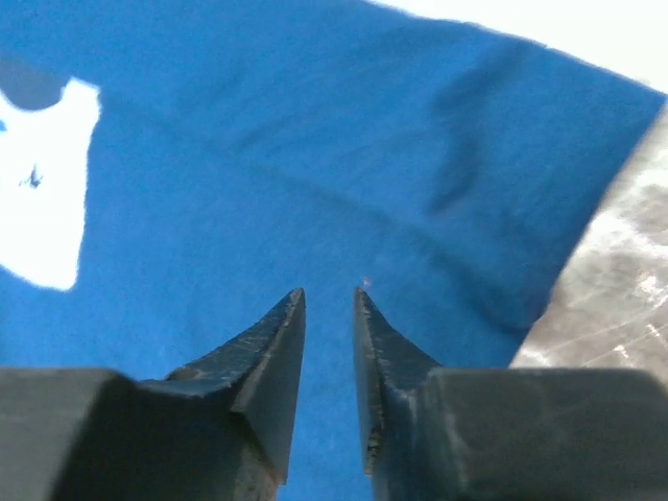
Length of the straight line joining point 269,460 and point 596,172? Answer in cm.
approximately 16.1 centimetres
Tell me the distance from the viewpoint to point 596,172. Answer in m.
approximately 0.165 metres
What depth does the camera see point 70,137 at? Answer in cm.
approximately 24.6 centimetres
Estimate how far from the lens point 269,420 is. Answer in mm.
approximately 86 millimetres
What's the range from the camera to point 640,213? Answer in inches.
approximately 6.6 inches
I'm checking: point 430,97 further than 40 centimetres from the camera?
no
